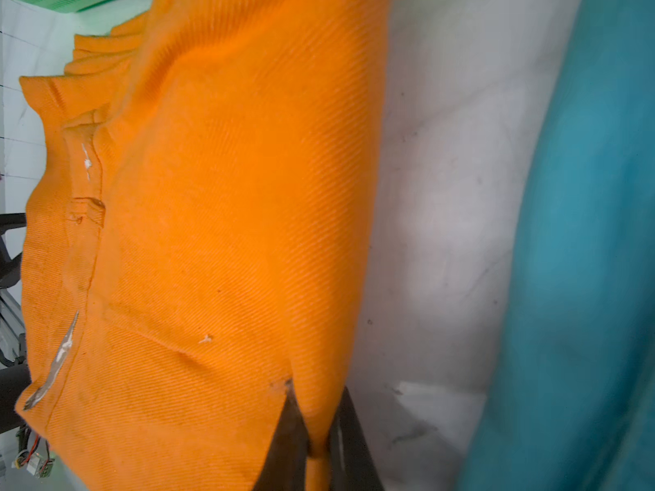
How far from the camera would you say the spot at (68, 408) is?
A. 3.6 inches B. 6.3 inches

B. 6.3 inches

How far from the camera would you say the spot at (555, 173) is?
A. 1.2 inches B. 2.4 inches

B. 2.4 inches

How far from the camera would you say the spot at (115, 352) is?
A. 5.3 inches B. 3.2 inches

A. 5.3 inches

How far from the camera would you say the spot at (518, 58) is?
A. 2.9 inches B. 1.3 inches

A. 2.9 inches

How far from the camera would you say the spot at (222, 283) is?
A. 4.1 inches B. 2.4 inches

A. 4.1 inches

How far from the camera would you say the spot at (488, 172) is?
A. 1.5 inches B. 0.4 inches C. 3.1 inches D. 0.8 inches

C. 3.1 inches

